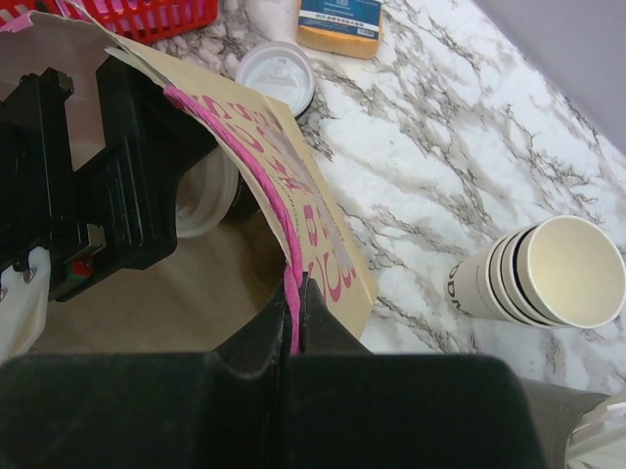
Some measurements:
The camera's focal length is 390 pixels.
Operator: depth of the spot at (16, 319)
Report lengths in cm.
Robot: 13.1 cm
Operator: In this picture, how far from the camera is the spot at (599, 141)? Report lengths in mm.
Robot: 528 mm
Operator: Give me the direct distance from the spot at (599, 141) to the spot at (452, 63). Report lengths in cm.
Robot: 23.3 cm
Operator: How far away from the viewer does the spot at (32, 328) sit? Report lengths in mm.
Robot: 131 mm
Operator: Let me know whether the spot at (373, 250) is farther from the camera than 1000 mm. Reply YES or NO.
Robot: NO
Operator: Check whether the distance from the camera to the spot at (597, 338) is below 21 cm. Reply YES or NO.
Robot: NO
